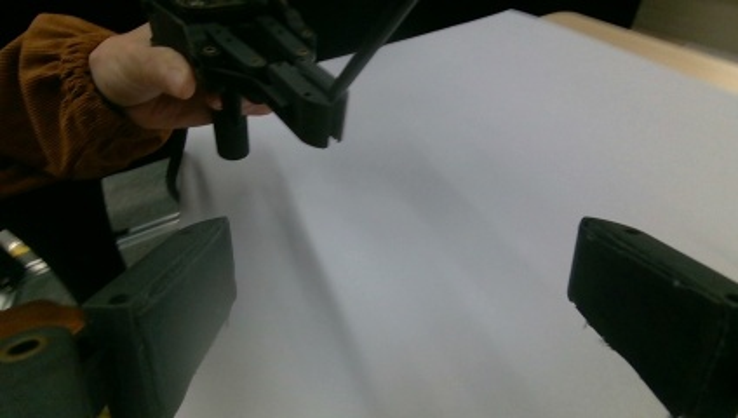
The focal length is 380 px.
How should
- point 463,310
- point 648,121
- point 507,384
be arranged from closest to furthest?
point 507,384, point 463,310, point 648,121

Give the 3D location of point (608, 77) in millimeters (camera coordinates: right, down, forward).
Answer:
(250, -136, 388)

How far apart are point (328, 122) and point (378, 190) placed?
0.495ft

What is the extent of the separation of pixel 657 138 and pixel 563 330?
20.9 centimetres

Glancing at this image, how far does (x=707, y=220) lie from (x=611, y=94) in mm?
172

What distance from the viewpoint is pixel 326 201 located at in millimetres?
307

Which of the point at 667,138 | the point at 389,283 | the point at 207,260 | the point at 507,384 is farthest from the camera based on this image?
the point at 667,138

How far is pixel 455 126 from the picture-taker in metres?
0.362

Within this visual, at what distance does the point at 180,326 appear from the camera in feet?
0.220

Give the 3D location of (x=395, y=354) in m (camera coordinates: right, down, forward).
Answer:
(0.016, 0.080, 0.206)

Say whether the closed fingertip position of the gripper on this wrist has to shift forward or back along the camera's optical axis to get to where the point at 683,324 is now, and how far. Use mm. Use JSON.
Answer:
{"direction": "back", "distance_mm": 47}

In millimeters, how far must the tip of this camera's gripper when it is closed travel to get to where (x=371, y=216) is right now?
175

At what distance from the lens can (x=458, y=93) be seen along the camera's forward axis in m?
0.409

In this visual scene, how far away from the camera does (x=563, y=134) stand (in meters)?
0.328

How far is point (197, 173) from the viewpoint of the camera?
36.4cm

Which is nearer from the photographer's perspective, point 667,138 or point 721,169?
point 721,169

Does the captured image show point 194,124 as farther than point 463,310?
Yes

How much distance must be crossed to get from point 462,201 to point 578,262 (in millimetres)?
198

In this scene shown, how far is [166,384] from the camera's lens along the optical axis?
62 millimetres

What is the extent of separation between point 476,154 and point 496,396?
202mm

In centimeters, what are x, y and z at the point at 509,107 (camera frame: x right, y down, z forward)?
(14.0, -10.1, 37.3)

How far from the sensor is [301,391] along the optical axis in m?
0.199

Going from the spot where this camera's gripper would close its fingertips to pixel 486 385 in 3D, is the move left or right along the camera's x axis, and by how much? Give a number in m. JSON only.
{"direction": "right", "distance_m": 0.050}

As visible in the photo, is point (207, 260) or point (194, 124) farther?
point (194, 124)

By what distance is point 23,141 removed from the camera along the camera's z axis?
0.901 ft

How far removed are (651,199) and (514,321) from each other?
0.474 feet

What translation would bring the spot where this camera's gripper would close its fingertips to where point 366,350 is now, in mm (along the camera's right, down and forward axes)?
(-10, 71, 97)
